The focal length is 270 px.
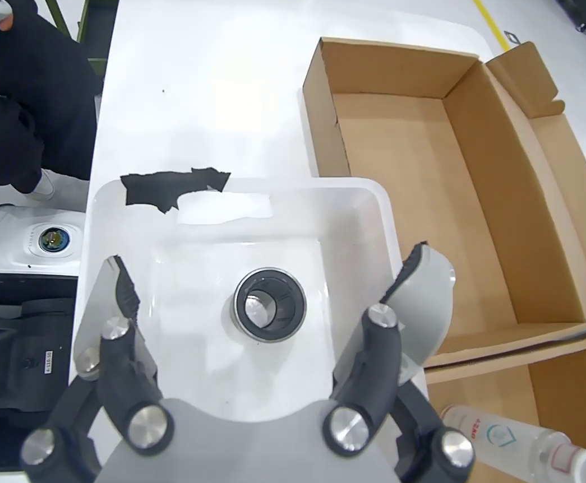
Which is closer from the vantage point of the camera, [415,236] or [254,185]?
[254,185]

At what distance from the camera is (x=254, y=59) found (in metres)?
0.337

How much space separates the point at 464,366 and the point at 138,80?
1.396 feet

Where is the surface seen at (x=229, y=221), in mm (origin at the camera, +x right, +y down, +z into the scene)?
(-56, -18, 225)

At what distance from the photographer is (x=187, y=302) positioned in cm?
23.2

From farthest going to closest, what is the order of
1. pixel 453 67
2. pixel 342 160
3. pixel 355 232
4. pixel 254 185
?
pixel 453 67 > pixel 342 160 > pixel 355 232 > pixel 254 185

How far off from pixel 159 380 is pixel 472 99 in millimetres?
466

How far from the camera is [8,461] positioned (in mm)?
318

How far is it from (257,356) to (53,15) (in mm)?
1036

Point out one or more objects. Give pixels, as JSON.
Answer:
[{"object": "cardboard box", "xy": [564, 386]}]

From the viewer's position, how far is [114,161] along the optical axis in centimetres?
25.3

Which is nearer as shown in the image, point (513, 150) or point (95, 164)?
point (95, 164)

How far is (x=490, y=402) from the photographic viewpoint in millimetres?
270

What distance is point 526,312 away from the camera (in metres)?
0.297

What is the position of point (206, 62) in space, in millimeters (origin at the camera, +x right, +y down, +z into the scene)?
(-109, -225, 317)

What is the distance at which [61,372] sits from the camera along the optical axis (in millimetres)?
440

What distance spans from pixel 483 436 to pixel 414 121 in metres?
0.342

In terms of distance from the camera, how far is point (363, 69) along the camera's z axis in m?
0.316
